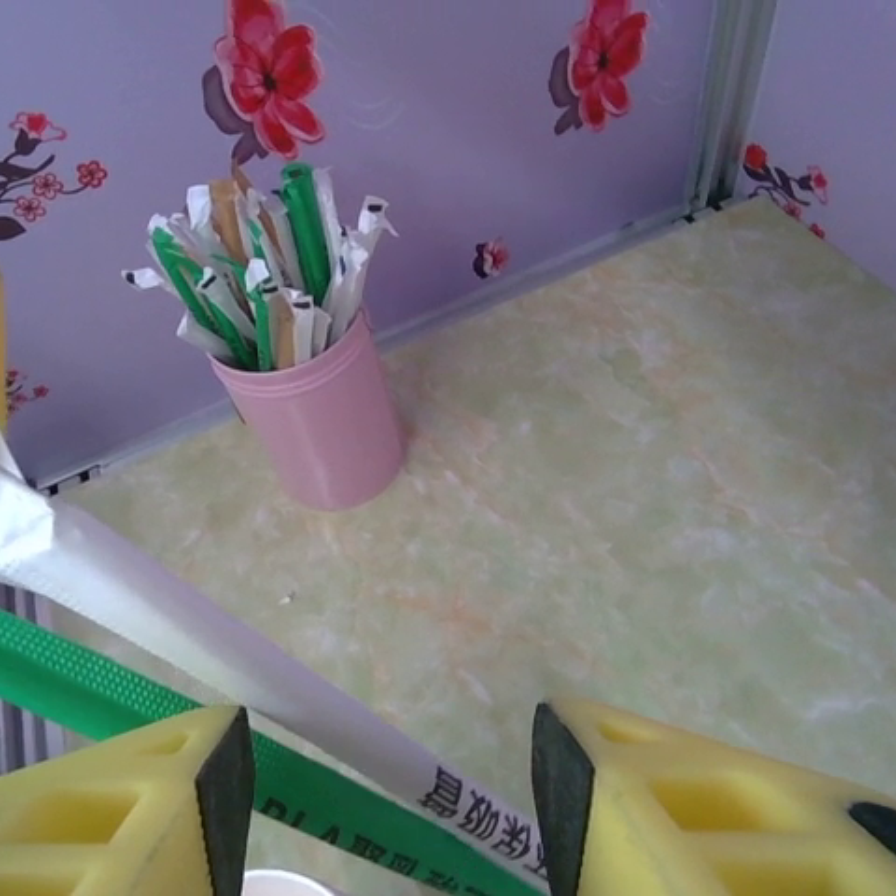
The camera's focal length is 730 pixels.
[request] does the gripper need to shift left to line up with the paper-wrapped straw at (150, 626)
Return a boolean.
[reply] true
